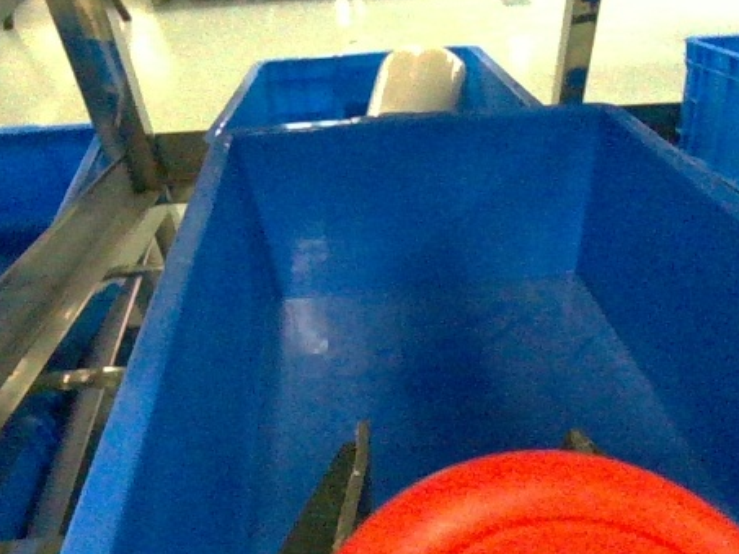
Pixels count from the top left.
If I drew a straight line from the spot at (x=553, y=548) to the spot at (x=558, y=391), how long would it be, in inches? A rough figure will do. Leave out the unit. 19
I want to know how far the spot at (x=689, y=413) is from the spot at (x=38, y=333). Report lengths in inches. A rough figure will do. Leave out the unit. 24
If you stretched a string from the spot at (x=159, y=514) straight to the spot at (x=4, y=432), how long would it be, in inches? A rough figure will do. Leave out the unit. 16
